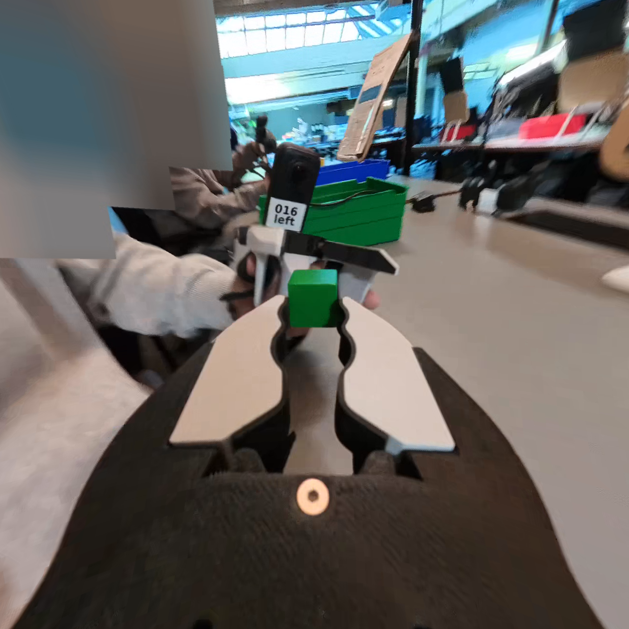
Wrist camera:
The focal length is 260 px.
If I'm looking through this camera, how far away is the spot at <450, 326>?
(A) 304 millimeters (B) 475 millimeters (C) 194 millimeters (D) 743 millimeters
A
how far away is the spot at <582, 244> from the spot at <615, 590>
(A) 286 millimeters (B) 476 millimeters (C) 791 millimeters (D) 172 millimeters
B
The spot at <577, 487> vs the spot at <568, 269>: is the first one farther from the camera?
(A) Yes (B) No
B
Am I right that the spot at <615, 590> is closer to the camera than the spot at <246, 269>, or not?
(A) Yes (B) No
A
Depth to the spot at <582, 244>, please.
(A) 230 millimeters (B) 421 millimeters
B
How far is the spot at <66, 342> from me, looking through this camera?
(A) 280 millimeters (B) 164 millimeters
A
